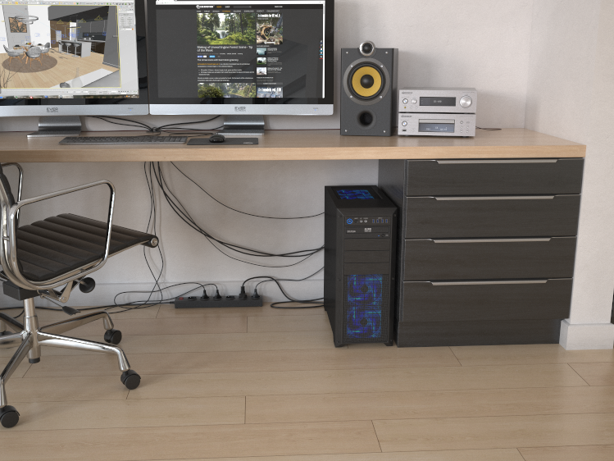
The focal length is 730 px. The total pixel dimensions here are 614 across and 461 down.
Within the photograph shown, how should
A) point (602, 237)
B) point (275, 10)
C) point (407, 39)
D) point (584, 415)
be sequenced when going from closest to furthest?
point (584, 415) < point (602, 237) < point (275, 10) < point (407, 39)

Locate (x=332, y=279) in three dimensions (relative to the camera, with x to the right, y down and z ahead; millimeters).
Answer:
(96, 184, 2748)

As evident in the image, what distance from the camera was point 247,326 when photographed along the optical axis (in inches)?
114

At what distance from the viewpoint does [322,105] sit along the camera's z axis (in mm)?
2815

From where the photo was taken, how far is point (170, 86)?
281 cm

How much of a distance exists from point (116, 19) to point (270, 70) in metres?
0.61

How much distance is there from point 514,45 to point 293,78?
95 centimetres

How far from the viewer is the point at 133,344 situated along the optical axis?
2.71 meters

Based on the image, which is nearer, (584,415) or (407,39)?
(584,415)

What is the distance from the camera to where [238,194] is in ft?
10.1

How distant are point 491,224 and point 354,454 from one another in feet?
3.30

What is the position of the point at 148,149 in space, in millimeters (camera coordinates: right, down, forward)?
(-526, -269, 2413)

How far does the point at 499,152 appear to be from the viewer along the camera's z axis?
8.21 ft

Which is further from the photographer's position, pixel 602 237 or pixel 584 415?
pixel 602 237

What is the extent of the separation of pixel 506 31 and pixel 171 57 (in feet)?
4.47

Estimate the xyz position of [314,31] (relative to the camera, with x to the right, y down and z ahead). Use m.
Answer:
(0.03, -0.76, 2.78)

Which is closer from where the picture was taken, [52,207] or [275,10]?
[275,10]

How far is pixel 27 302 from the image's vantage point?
7.71ft

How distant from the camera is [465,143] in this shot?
2550 mm

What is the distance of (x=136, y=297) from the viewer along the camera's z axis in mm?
3132

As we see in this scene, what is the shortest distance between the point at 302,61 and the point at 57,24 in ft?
3.06

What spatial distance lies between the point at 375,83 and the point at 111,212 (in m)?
1.12

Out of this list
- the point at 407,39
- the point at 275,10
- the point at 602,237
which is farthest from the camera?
the point at 407,39
